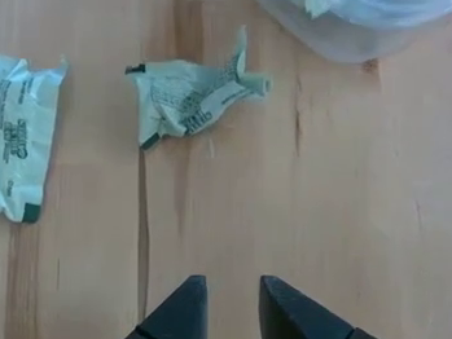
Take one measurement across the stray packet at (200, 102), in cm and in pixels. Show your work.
Physical size ≈ 2.4 cm
Edges: (186, 61), (209, 126)
Size in pixels = sqrt((209 - 186)^2 + (126 - 61)^2) = 69 px
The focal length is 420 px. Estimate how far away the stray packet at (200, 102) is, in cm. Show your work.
Distance = focal length * physical size / size in pixels = 420 * 2.4 / 69 = 14.6 cm
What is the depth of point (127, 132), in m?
0.147
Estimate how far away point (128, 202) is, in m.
0.143
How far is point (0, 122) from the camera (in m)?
0.137
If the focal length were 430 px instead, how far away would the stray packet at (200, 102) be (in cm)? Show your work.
Distance = focal length * physical size / size in pixels = 430 * 2.4 / 69 = 15.0 cm
